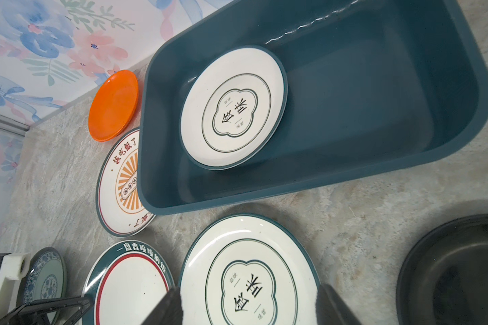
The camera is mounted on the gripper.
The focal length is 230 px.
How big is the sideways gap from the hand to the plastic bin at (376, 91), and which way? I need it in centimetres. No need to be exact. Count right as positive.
15
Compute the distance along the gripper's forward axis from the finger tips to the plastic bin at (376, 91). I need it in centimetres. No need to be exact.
21
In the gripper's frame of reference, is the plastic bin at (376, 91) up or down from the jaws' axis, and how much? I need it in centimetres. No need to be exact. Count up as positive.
5
